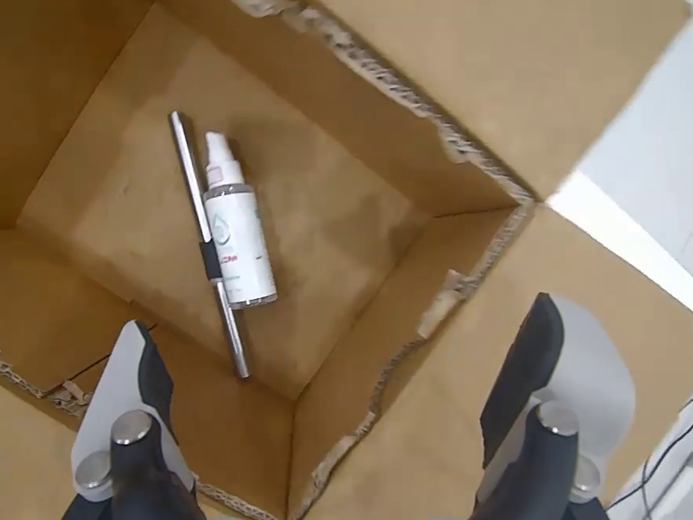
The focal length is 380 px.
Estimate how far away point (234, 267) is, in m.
0.299
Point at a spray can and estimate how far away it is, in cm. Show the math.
Location: (236, 229)
Edge pixels: (214, 132), (254, 305)
Size in pixels = √((254 - 214)² + (305 - 132)²) = 178 px
Actual size ≈ 14.0 cm
Distance from the camera = focal length × actual size / size in pixels = 380 × 14.0 / 178 = 29.9 cm
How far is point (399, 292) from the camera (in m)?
0.292
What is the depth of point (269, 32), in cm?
20.6
